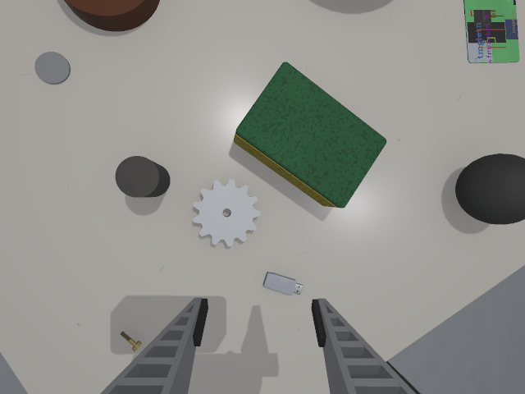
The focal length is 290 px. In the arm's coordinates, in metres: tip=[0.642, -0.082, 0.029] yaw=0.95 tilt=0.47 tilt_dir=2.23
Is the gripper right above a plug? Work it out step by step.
Plug: pixel (282, 283)
Going straight down, the gripper lands at: (239, 249)
Offset right in the image: about 0.034 m
Offset up in the image: about -0.026 m
Image right, in the arm's axes = (cos(yaw), sin(yaw)) = (cos(0.95), sin(0.95)) = (0.582, 0.813)
Image up, in the arm's axes = (-sin(yaw), cos(yaw)) = (-0.813, 0.582)
Move = offset right * image right + offset up * image up = 0.034 * (0.582, 0.813) + (-0.026) * (-0.813, 0.582) = (0.041, 0.013) m
Target = tip + move = (0.642, -0.082) + (0.041, 0.013) = (0.683, -0.069) m
Distance to move = sqrt(0.041^2 + 0.013^2) = 0.043 m
Lined up (within 0.02 m)? 0.043 >= 0.02, so no
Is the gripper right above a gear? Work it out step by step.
Gear: pixel (222, 222)
Going straight down, the gripper lands at: (239, 249)
Offset right in the image: about -0.013 m
Offset up in the image: about 0.022 m
Image right, in the arm's axes = (cos(yaw), sin(yaw)) = (cos(0.95), sin(0.95)) = (0.582, 0.813)
Image up, in the arm's axes = (-sin(yaw), cos(yaw)) = (-0.813, 0.582)
Move = offset right * image right + offset up * image up = -0.013 * (0.582, 0.813) + 0.022 * (-0.813, 0.582) = (-0.025, 0.002) m
Target = tip + move = (0.642, -0.082) + (-0.025, 0.002) = (0.617, -0.080) m
Distance to move = sqrt((-0.025)^2 + 0.002^2) = 0.025 m
Lined up (within 0.02 m)? 0.025 >= 0.02, so no
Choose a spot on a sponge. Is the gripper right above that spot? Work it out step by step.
Sponge: pixel (309, 138)
Going straight down, the gripper lands at: (239, 249)
Offset right in the image: about 0.044 m
Offset up in the image: about 0.083 m
Image right, in the arm's axes = (cos(yaw), sin(yaw)) = (cos(0.95), sin(0.95)) = (0.582, 0.813)
Image up, in the arm's axes = (-sin(yaw), cos(yaw)) = (-0.813, 0.582)
Move = offset right * image right + offset up * image up = 0.044 * (0.582, 0.813) + 0.083 * (-0.813, 0.582) = (-0.042, 0.084) m
Target = tip + move = (0.642, -0.082) + (-0.042, 0.084) = (0.600, 0.002) m
Distance to move = sqrt((-0.042)^2 + 0.084^2) = 0.094 m
Lined up (within 0.02 m)? 0.094 >= 0.02, so no
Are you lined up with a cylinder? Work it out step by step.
Cylinder: pixel (142, 177)
Going straight down, the gripper lands at: (239, 249)
Offset right in the image: about -0.064 m
Offset up in the image: about 0.053 m
Image right, in the arm's axes = (cos(yaw), sin(yaw)) = (cos(0.95), sin(0.95)) = (0.582, 0.813)
Image up, in the arm's axes = (-sin(yaw), cos(yaw)) = (-0.813, 0.582)
Move = offset right * image right + offset up * image up = -0.064 * (0.582, 0.813) + 0.053 * (-0.813, 0.582) = (-0.080, -0.021) m
Target = tip + move = (0.642, -0.082) + (-0.080, -0.021) = (0.562, -0.103) m
Distance to move = sqrt((-0.080)^2 + (-0.021)^2) = 0.083 m
Lined up (within 0.02 m)? 0.083 >= 0.02, so no
